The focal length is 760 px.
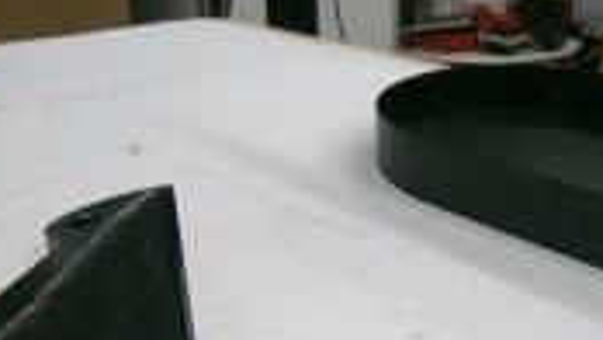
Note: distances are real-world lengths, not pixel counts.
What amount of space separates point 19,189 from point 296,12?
3.912 feet

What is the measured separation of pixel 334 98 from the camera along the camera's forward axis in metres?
0.497

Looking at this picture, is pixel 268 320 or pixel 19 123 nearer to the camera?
pixel 268 320

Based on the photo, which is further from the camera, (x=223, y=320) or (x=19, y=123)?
(x=19, y=123)

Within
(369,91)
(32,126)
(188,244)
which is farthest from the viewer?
(369,91)

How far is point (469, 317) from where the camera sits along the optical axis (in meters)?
0.241

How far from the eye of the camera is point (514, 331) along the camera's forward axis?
0.756 feet

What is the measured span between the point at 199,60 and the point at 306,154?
24.9cm

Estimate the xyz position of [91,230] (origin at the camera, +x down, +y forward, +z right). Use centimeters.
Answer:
(0.6, 8.3, -2.1)

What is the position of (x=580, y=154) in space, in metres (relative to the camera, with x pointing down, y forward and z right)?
(-0.008, 0.375, 0.145)

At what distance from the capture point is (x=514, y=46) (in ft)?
9.183

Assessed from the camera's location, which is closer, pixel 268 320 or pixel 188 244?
pixel 268 320

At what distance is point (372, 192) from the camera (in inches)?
13.56

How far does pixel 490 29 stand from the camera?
2.843 meters

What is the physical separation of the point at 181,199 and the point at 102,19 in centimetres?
185.9

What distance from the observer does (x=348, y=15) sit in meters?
2.528

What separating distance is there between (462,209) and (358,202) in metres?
0.047

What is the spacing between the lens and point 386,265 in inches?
10.95

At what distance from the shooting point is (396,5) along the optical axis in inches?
103.89

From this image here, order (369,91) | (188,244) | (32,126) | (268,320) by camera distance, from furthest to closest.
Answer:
(369,91) > (32,126) > (188,244) > (268,320)

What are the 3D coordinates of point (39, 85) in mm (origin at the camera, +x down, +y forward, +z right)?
(-57, 554, -170)

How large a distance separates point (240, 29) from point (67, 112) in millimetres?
298

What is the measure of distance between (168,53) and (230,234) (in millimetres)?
355
